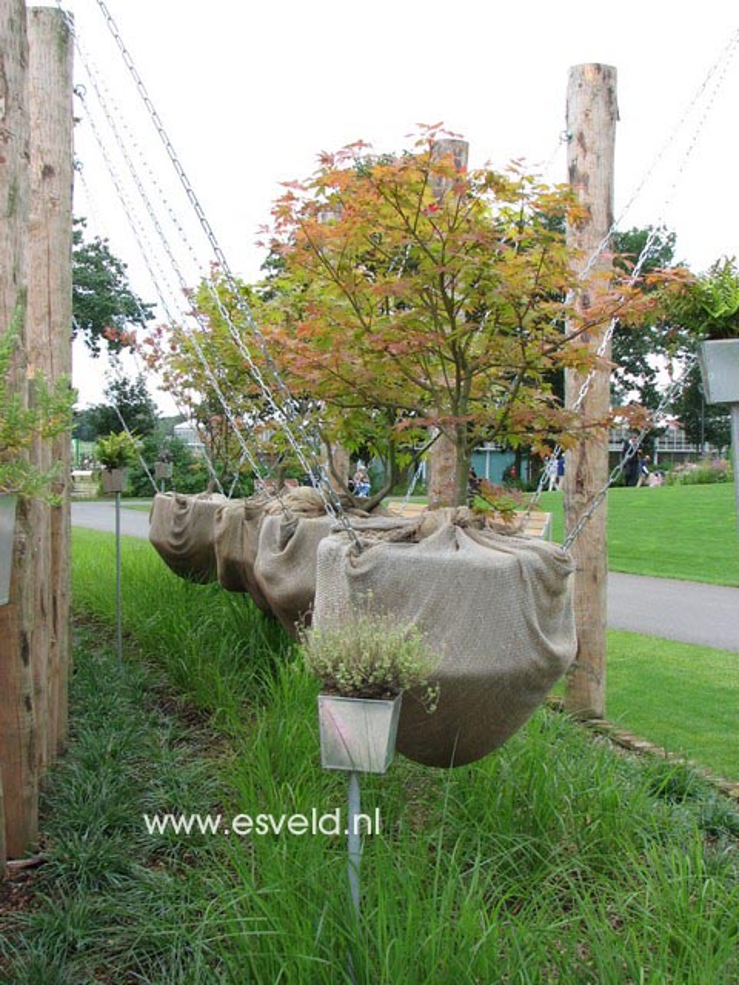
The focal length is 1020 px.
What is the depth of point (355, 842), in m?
2.111
